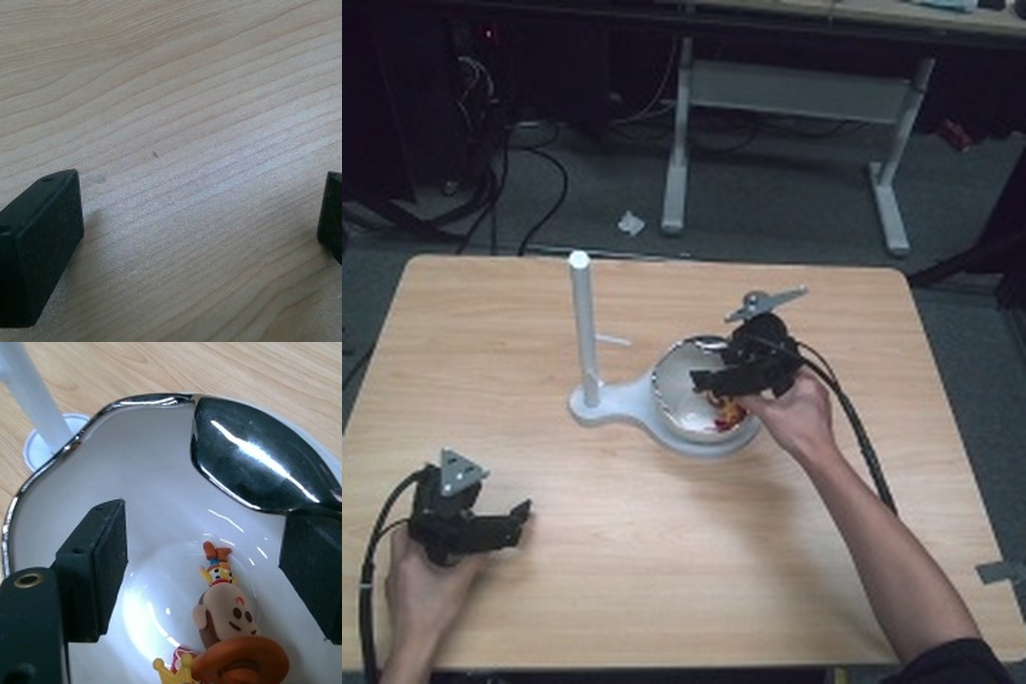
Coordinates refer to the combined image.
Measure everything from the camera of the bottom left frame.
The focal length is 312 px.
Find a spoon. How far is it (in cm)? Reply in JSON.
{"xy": [252, 461], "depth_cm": 7.9}
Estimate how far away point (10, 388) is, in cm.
16.8
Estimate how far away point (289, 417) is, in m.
0.232
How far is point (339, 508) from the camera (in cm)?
7.5
